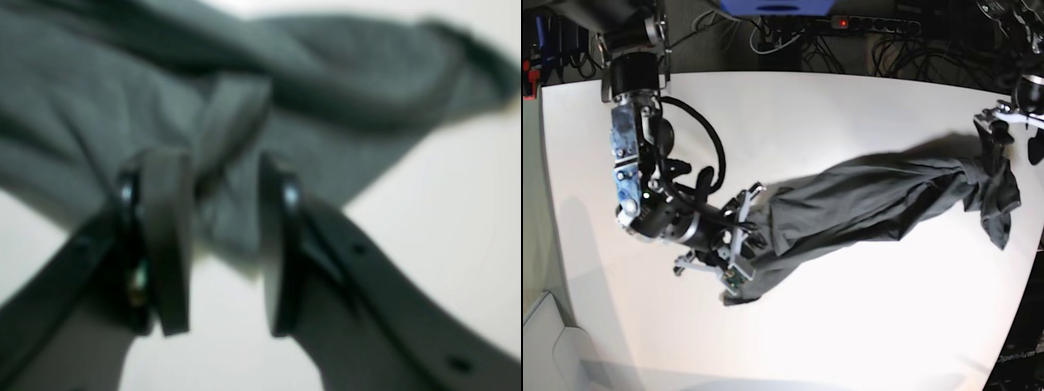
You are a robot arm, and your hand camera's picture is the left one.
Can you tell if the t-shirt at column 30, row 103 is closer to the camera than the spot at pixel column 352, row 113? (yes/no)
yes
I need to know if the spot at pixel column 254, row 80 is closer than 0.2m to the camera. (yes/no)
no
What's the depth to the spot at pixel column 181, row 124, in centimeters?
25cm.
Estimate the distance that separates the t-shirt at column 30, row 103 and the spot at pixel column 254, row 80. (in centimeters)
About 13cm apart.
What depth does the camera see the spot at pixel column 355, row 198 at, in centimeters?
Roughly 28cm from the viewpoint.
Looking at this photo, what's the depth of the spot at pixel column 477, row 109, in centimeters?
About 30cm.
